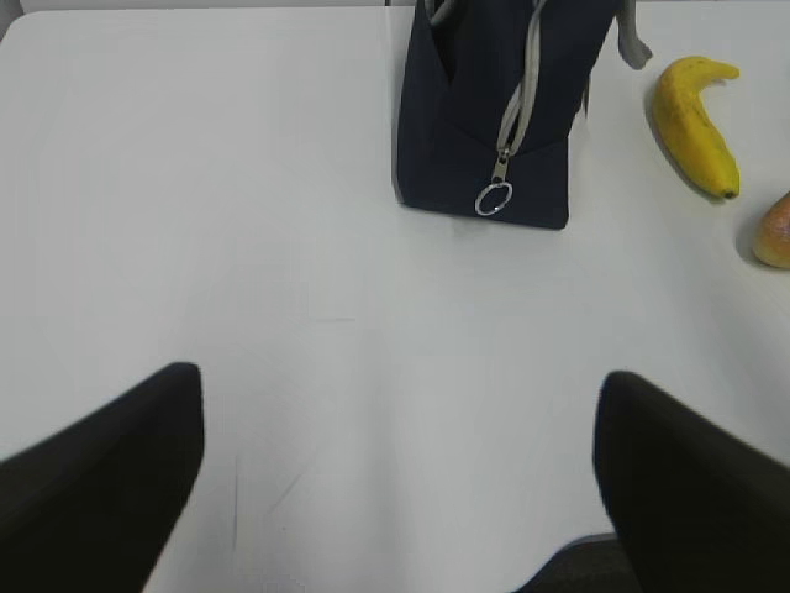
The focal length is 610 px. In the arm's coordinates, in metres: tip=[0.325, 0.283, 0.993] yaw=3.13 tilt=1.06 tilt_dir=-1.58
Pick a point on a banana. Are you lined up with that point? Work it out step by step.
Banana: pixel (698, 124)
Where the gripper would land if lowered straight down: below the image
Offset right in the image ≈ 0.218 m
Offset up in the image ≈ 0.327 m
Image right, in the arm's axes = (cos(yaw), sin(yaw)) = (cos(3.13), sin(3.13)) = (-1.000, 0.012)
Image up, in the arm's axes = (-sin(yaw), cos(yaw)) = (-0.012, -1.000)
Move = offset right · image right + offset up · image up = 0.218 · (-1.000, 0.012) + 0.327 · (-0.012, -1.000) = (-0.222, -0.324) m
Goal = tip + move = (0.325, 0.283) + (-0.222, -0.324) = (0.103, -0.041) m
Length of the move = √((-0.222)² + (-0.324)²) = 0.393 m
Lined up (within 0.02 m)? 0.393 ≥ 0.02, so no
